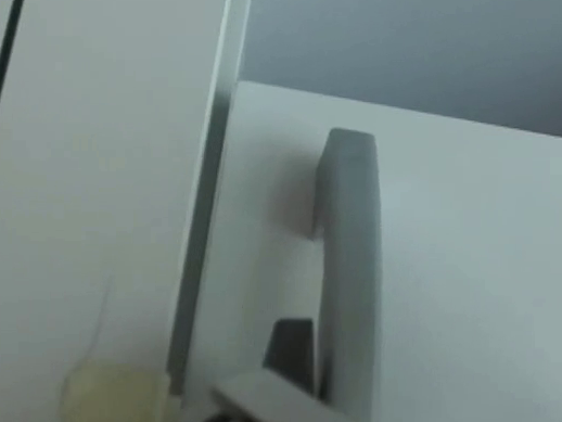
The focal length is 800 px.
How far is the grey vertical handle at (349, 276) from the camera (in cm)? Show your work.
True size ≈ 1.2 cm
Endpoints: (324, 277), (380, 276)
Size in the image = √((380 - 324)² + (277 - 276)²) = 56 px
Depth = focal length × true size / size in the image = 800 × 1.2 / 56 = 17.1 cm
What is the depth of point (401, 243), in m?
0.22
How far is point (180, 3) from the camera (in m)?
0.24
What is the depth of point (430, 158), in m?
0.23
